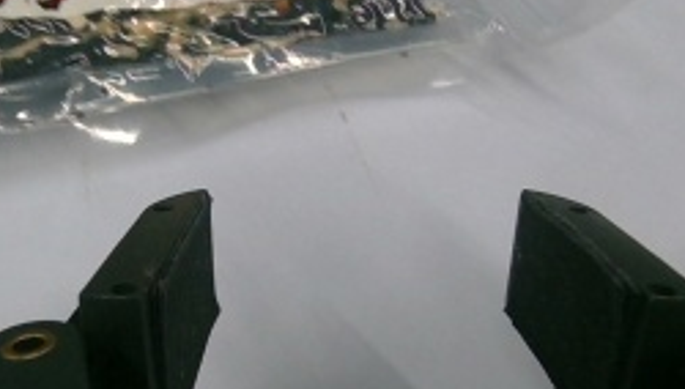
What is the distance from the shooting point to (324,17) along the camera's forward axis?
18.2 centimetres

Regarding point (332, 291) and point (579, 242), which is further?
point (332, 291)

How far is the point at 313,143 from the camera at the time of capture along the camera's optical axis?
17.2 cm

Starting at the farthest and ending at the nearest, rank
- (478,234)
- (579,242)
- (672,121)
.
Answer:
(672,121) → (478,234) → (579,242)

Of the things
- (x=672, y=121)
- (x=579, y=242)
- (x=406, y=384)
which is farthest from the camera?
(x=672, y=121)

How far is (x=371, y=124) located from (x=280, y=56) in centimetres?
3.3

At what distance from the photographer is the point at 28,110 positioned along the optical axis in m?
0.154

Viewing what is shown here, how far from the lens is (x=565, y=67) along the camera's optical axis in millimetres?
194

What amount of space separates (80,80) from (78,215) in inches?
1.43

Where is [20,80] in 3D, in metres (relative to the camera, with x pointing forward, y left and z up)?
(0.155, 0.086, 0.030)

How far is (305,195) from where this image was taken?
6.30 inches

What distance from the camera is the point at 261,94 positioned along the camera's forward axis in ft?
0.600

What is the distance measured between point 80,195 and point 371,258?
0.080 metres

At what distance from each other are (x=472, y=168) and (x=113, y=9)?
11.2cm

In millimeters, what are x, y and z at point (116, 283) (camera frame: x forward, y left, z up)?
(69, 27, -11)

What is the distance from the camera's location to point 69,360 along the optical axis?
6.2 cm

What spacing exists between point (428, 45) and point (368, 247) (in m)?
0.081

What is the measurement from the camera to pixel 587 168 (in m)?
0.169

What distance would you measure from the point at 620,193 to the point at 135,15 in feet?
0.473

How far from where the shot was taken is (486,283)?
0.146 meters

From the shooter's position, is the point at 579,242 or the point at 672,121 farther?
the point at 672,121

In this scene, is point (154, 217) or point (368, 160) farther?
point (368, 160)

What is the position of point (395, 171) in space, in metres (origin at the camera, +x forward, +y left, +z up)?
(0.166, -0.015, 0.006)
